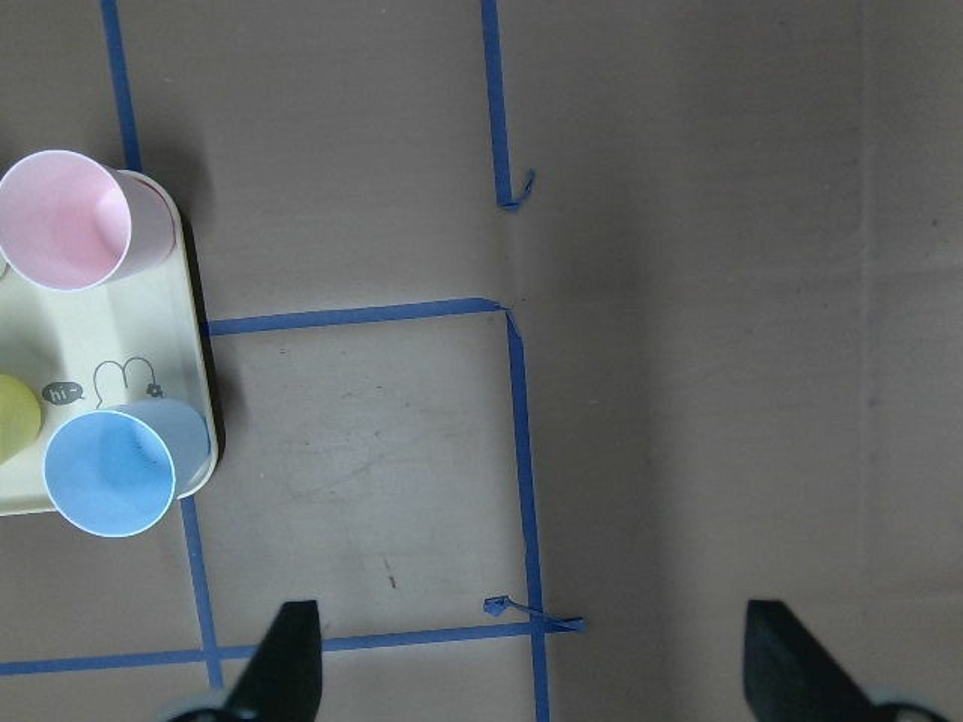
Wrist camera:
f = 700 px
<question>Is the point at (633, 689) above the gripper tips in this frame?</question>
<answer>no</answer>
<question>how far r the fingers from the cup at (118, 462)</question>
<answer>395 mm</answer>
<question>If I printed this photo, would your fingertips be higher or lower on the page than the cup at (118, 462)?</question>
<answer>lower</answer>
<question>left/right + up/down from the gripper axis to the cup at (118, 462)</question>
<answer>258 mm to the left and 42 mm down</answer>
